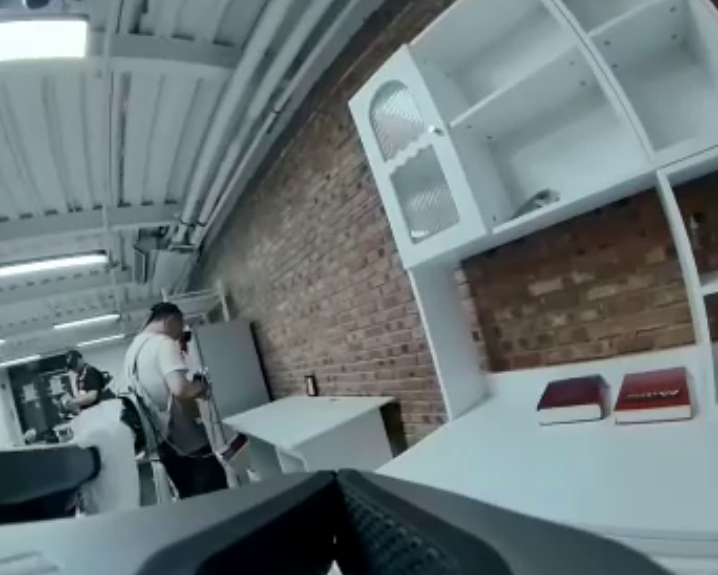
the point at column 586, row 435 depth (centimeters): 58
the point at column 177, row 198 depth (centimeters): 291
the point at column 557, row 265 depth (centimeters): 93
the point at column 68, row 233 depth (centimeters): 230
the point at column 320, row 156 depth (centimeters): 173
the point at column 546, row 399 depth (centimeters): 75
